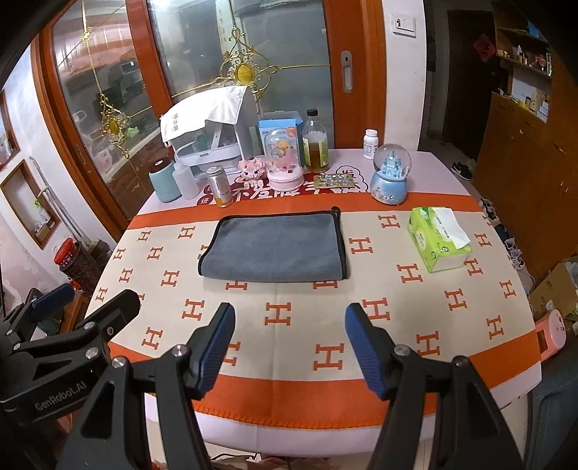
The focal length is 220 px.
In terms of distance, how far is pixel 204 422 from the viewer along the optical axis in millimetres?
258

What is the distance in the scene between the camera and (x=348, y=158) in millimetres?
714

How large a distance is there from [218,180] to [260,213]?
145 mm

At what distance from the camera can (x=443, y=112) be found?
7.279ft

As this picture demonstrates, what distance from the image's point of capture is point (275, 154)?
0.575 meters

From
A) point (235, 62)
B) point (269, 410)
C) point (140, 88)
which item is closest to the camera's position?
point (269, 410)

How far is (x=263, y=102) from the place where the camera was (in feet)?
2.242

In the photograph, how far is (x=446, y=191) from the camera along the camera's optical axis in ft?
1.804

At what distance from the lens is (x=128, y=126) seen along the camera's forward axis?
708 mm

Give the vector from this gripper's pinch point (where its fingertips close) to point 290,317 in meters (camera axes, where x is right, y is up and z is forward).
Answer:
(0.001, -0.084, 0.245)

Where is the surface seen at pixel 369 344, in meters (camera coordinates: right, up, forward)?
(0.034, -0.042, 0.085)

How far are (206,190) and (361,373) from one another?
67.7 cm

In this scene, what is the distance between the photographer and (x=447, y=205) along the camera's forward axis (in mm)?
508

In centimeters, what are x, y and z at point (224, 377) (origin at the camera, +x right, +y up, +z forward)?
(-11.0, -21.5, 31.3)

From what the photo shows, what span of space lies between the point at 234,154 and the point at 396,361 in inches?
28.33

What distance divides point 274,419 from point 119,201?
4.723 feet

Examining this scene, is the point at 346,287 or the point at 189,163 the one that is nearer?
the point at 346,287

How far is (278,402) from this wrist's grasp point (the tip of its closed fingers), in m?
0.251

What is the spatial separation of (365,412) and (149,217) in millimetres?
798

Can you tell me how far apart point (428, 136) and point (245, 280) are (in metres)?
3.544

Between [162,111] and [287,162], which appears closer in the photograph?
[287,162]

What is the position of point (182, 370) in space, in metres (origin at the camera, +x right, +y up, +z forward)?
(-0.039, -0.044, 0.064)

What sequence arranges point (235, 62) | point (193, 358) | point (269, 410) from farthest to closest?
point (235, 62), point (269, 410), point (193, 358)

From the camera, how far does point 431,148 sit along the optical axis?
2.302 m

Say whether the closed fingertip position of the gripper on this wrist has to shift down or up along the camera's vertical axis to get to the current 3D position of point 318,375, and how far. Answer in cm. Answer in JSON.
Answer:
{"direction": "down", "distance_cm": 16.1}

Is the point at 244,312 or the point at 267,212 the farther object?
the point at 267,212

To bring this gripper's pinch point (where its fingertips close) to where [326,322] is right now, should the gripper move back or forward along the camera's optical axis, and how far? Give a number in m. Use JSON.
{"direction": "forward", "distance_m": 0.232}
